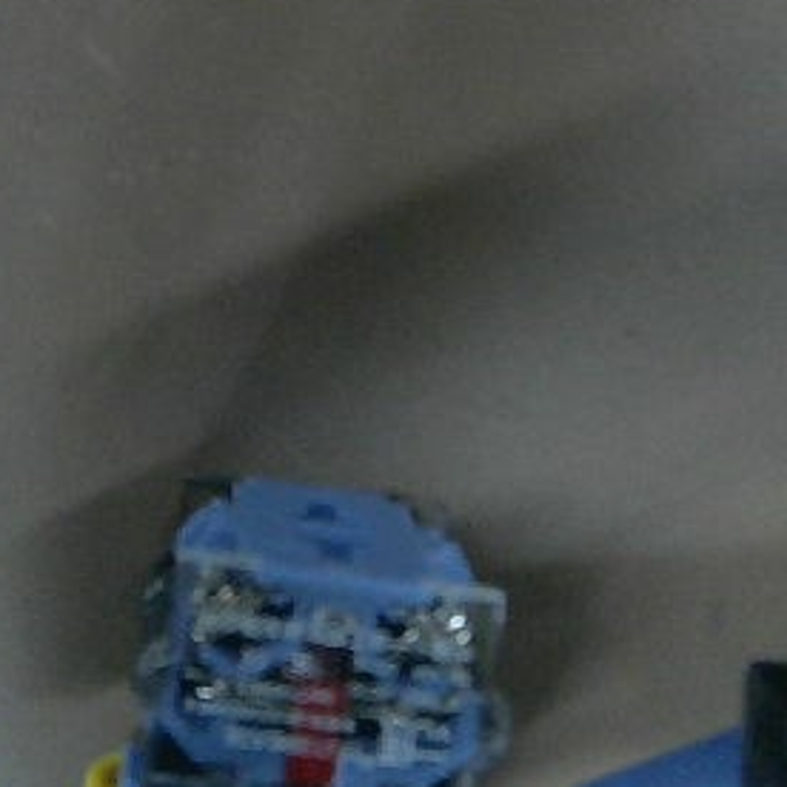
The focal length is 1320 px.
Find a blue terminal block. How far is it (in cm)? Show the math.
Pixel: (326, 719)
Edges: (138, 685), (489, 685)
Size in pixels = 489 − 138 = 351 px
Real size ≈ 3.5 cm
Distance from the camera = focal length × real size / size in pixels = 1320 × 3.5 / 351 = 13.2 cm
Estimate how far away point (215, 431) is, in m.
0.153
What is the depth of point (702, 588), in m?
0.158
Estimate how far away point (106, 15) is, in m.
0.146
